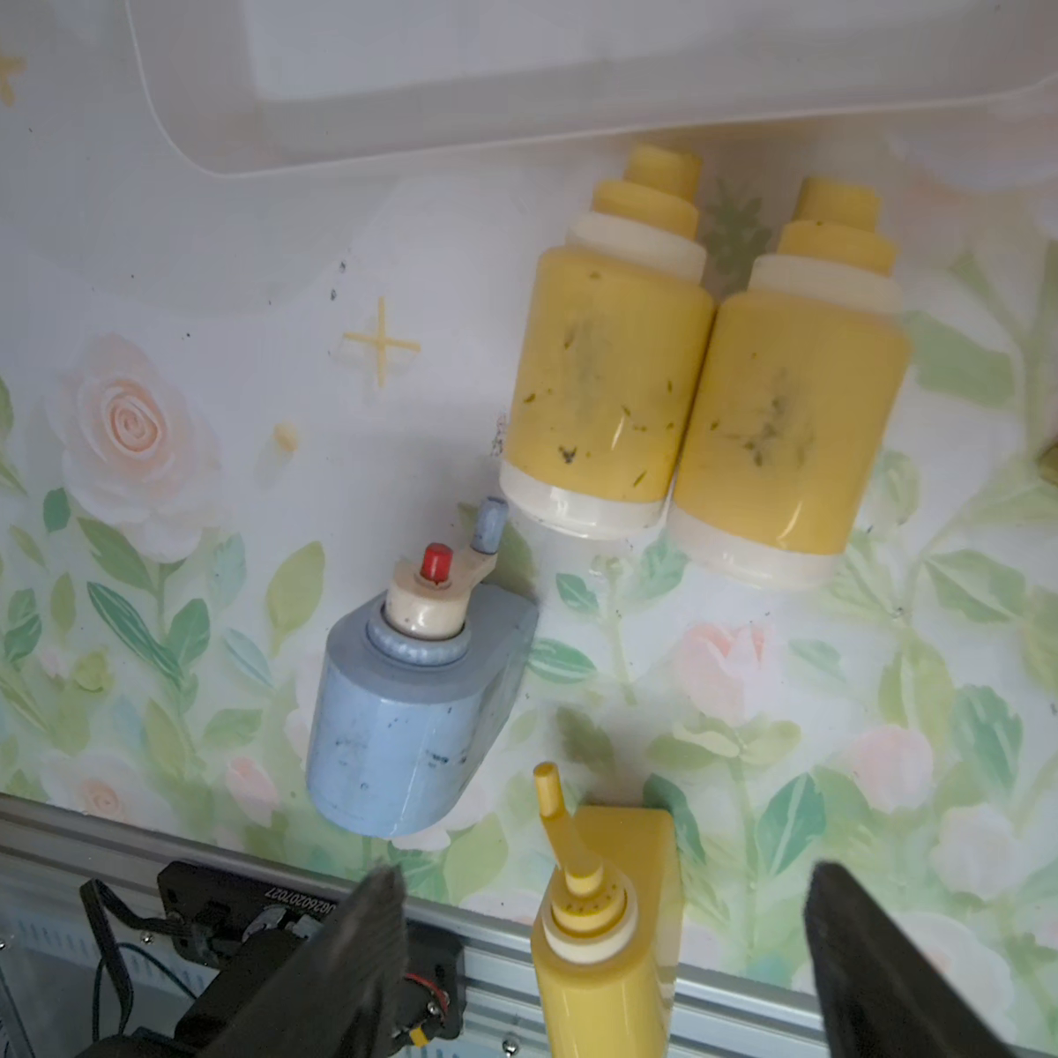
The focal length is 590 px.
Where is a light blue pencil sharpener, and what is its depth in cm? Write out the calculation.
Location: (423, 666)
Opposite edges: (376, 836), (453, 553)
Span in pixels = sqrt((453 - 376)^2 + (836 - 553)^2) = 293 px
Real span ≈ 9.3 cm
Distance = focal length * real span / span in pixels = 590 * 9.3 / 293 = 18.7 cm
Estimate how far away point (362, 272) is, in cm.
22.9
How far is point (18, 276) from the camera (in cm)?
26.4
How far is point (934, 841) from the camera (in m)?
0.250
